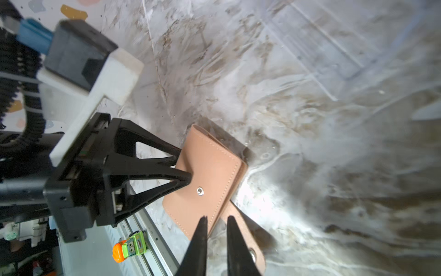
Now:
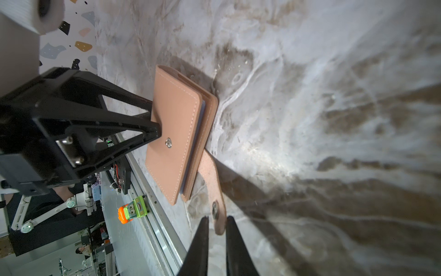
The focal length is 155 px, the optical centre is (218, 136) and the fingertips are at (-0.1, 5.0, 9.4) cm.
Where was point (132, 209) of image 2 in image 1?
[132, 247]
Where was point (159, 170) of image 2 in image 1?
[182, 212]
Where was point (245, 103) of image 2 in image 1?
[271, 174]
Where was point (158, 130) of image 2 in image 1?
[189, 179]
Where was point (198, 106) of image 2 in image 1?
[238, 168]
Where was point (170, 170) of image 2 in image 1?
[197, 213]
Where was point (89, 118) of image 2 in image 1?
[142, 172]
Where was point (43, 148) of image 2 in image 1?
[97, 198]
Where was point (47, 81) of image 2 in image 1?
[100, 133]
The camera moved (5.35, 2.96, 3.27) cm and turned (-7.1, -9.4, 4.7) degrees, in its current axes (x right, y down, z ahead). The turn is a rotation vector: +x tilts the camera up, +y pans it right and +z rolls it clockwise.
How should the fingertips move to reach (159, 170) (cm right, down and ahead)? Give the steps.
Match in image 1: (182, 212)
Lens distortion: small
Corrected for the turn = (182, 212) rotated by (7.1, 9.4, -4.7) degrees = (214, 190)
Parallax in x = 214 - 159 = 55 px
Pixels from centre = 214 - 218 = -4 px
Depth = (focal length * move right - pixels from centre * move ahead) / parallax = (155 * 5.35 - (-4) * 3.27) / 55 = (829.25 - (-13.08)) / 55 = 842.33 / 55 = 15.3 cm
Right of the camera: about -5.8 cm
Down from the camera: about 3.1 cm
Offset = (right, down, depth) - fingertips = (-5.8, 3.1, 15.3) - (-0.1, 5.0, 9.4) = (-5.7, -1.9, 5.9) cm
Between the fingers? no
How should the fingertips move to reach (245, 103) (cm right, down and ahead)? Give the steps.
Match in image 1: (271, 174)
Lens distortion: small
Corrected for the turn = (271, 174) rotated by (7.1, 9.4, -4.7) degrees = (302, 150)
Parallax in x = 302 - 245 = 57 px
Pixels from centre = 302 - 218 = 84 px
Depth = (focal length * move right - pixels from centre * move ahead) / parallax = (155 * 5.35 - 84 * 3.27) / 57 = (829.25 - 274.68) / 57 = 554.57 / 57 = 9.7 cm
Right of the camera = (x - centre x) * depth / focal length = (245 - 218) * 9.7 / 155 = 1.7 cm
Down from the camera = (y - centre y) * depth / focal length = (103 - 136) * 9.7 / 155 = -2.1 cm
Offset = (right, down, depth) - fingertips = (1.7, -2.1, 9.7) - (-0.1, 5.0, 9.4) = (1.8, -7.1, 0.3) cm
Between the fingers? no
